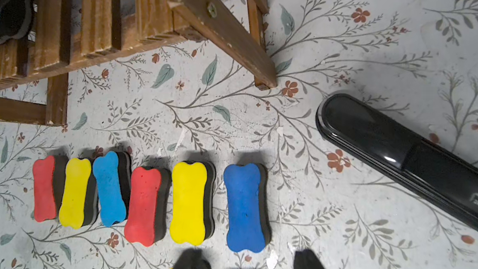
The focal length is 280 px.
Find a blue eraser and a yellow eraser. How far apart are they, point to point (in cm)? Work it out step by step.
Blue eraser: at (244, 179), depth ≈ 25.1 cm
Yellow eraser: at (192, 227), depth ≈ 26.3 cm
Difference in the image plane ≈ 6.7 cm
Depth difference = 26.3 - 25.1 = 1.2 cm
Total distance = sqrt(difference in the image plane^2 + depth difference^2) = sqrt(6.7^2 + 1.2^2) = 6.8 cm
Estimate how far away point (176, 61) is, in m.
0.323
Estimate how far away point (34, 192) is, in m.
0.337
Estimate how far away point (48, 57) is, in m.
0.175
